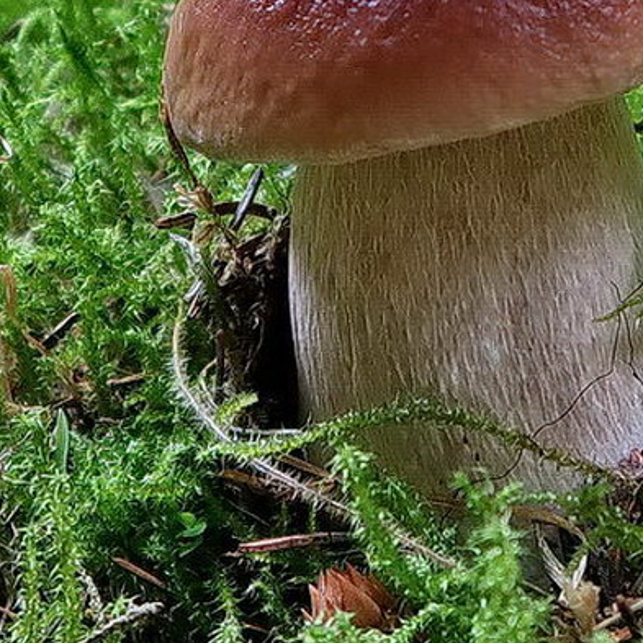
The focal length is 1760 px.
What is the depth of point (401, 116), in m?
0.23
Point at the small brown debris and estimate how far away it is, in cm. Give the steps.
Pixel: (352, 599)
Opposite edges: (311, 589), (396, 611)
Span in the image = √((396 − 311)² + (611 − 589)²) = 88 px
Actual span ≈ 1.2 cm
Distance from the camera = focal length × actual span ÷ span in the image = 1760 × 1.2 ÷ 88 = 24.0 cm
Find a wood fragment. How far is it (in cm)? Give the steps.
Pixel: (292, 542)
Opposite edges: (238, 548), (352, 535)
Span in the image = √((352 − 238)² + (548 − 535)²) = 115 px
Actual span ≈ 1.7 cm
Distance from the camera = focal length × actual span ÷ span in the image = 1760 × 1.7 ÷ 115 = 26.0 cm
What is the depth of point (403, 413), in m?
0.25
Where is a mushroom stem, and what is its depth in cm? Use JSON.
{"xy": [493, 298], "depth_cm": 25.9}
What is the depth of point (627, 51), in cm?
22.9
